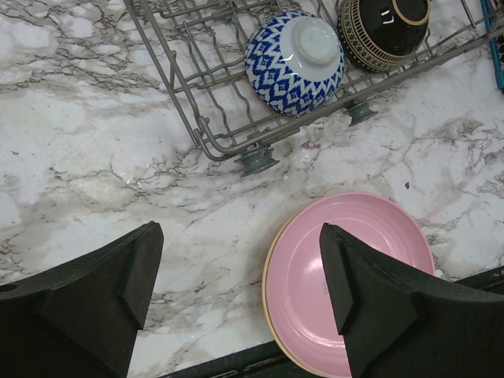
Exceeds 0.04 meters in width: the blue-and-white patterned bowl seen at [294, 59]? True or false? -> true
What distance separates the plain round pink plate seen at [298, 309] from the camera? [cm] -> 33.6 centimeters or so.
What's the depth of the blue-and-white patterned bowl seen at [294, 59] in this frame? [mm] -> Estimated at 303 millimeters.
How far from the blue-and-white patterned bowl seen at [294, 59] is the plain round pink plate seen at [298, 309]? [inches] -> My estimate is 10.2 inches.
